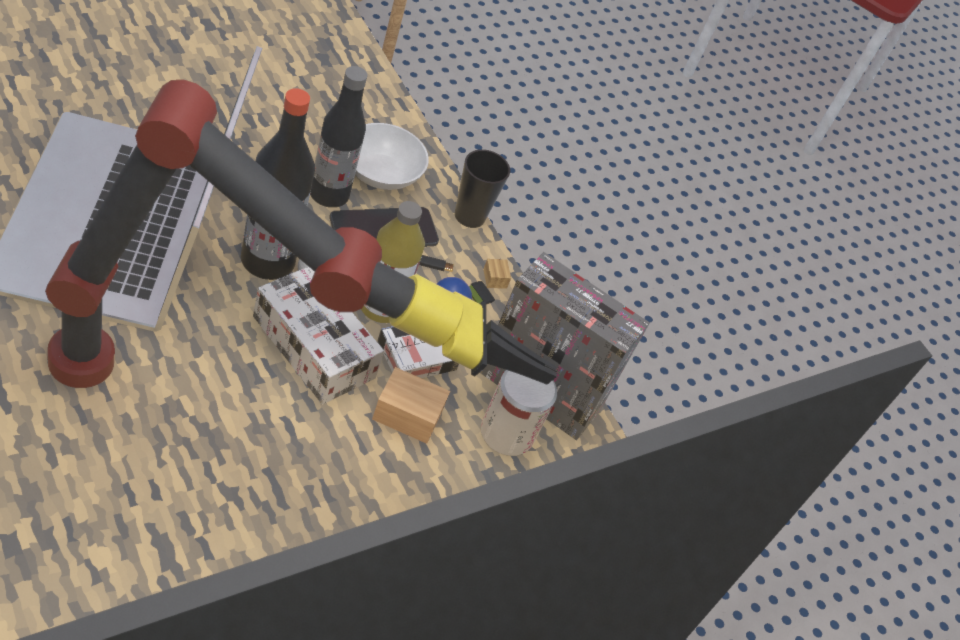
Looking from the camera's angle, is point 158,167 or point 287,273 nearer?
point 158,167

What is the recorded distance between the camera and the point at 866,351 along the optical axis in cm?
285.9

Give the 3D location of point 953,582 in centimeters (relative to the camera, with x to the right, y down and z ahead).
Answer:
(94.6, 52.5, 251.0)

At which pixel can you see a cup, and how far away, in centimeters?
(480, 186), 180.1 centimeters

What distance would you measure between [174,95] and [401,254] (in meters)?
0.467

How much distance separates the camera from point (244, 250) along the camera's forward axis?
1.706 m

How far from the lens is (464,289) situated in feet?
5.665

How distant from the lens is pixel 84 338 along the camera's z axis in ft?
4.888

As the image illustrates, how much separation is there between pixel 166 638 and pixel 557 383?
2.687ft

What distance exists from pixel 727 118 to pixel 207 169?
226.6 cm

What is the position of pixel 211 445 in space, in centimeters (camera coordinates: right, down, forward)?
(-32.9, 15.4, 153.8)

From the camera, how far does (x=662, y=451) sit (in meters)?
1.076

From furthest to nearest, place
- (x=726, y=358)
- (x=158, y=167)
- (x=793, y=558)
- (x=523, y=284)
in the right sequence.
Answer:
1. (x=726, y=358)
2. (x=793, y=558)
3. (x=523, y=284)
4. (x=158, y=167)

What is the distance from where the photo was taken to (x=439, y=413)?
1.596 metres

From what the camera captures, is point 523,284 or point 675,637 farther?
point 675,637

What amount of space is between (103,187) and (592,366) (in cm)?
72.1

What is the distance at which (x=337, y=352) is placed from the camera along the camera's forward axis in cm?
159.5

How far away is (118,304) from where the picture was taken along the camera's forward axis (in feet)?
5.312
